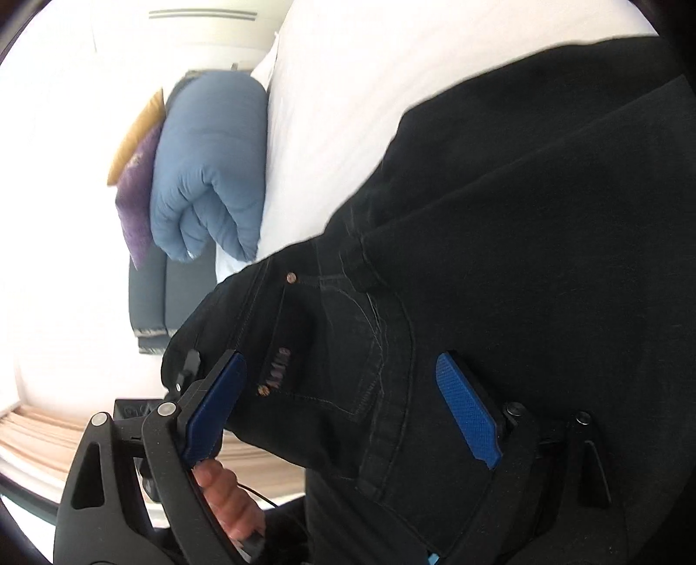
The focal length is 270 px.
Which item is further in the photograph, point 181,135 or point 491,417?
point 181,135

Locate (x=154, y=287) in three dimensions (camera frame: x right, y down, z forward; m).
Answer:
(-1.019, 0.030, 1.184)

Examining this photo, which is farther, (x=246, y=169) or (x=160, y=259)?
(x=160, y=259)

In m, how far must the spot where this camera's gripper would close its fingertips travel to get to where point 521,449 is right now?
0.092

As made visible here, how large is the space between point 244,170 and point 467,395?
66.3cm

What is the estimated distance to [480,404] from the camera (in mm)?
79

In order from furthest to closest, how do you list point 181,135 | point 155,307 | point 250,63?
point 250,63 > point 155,307 > point 181,135

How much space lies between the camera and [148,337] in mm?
1205

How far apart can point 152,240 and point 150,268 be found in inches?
20.91

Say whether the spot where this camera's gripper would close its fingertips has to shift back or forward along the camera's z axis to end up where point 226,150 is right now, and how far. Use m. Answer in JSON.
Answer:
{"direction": "forward", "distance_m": 0.438}

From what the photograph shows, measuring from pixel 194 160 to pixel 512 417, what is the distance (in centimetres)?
70.3

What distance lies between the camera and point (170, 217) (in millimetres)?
655

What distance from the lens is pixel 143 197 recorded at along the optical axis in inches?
25.12

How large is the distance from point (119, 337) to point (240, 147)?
1365 millimetres

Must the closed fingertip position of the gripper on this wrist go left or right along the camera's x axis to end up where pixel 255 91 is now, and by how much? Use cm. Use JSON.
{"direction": "left", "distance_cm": 30.8}

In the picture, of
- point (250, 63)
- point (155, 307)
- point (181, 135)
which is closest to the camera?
point (181, 135)

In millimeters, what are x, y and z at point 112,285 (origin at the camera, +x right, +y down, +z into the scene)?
(-1355, 23, 1142)

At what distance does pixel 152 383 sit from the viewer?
1.223m

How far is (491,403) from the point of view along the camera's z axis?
0.077 m

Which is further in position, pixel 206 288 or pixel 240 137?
pixel 206 288

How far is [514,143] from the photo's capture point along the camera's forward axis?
85 mm

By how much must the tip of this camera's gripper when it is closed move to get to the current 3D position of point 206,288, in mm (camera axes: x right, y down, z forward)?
(-721, -3, 1152)

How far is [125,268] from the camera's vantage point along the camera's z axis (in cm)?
118.4

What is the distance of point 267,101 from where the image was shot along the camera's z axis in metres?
0.762

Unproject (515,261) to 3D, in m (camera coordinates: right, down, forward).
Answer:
(0.067, -0.008, 0.089)

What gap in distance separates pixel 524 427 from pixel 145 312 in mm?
1592

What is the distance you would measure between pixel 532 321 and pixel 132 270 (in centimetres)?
161.7
